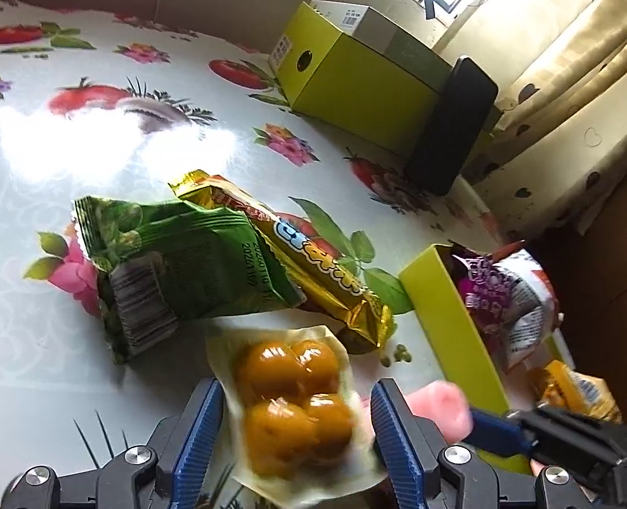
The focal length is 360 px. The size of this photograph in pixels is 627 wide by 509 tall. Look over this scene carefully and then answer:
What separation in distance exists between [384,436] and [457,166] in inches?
14.57

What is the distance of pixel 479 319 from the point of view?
212 millimetres

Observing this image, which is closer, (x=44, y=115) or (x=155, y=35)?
(x=44, y=115)

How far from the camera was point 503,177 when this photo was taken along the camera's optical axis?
0.80m

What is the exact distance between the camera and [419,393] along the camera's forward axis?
0.13m

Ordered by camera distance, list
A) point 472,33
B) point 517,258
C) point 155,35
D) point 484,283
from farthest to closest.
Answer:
point 472,33 > point 155,35 > point 517,258 > point 484,283

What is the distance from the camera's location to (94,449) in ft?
0.27

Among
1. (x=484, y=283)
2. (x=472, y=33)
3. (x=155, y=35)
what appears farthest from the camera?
(x=472, y=33)

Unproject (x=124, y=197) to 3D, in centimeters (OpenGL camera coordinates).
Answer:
(-9.1, 3.0, -15.4)

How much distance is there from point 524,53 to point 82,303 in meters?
0.68

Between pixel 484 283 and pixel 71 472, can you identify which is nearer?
pixel 71 472

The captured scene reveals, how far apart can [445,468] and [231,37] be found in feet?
1.94

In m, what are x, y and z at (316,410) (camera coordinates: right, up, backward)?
(0.001, -0.052, -0.110)

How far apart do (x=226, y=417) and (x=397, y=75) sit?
34.1 centimetres

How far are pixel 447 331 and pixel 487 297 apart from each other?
4.1cm

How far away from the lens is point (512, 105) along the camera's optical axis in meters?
0.61

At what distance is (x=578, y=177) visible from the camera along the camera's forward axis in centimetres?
73.7

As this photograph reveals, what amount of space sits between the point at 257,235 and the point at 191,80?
0.716 ft

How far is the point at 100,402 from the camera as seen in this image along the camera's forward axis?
94 millimetres

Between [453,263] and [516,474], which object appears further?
[453,263]

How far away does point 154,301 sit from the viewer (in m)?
0.11

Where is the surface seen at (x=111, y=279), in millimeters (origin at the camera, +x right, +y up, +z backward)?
(-68, -7, -106)

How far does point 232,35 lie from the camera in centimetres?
47.5
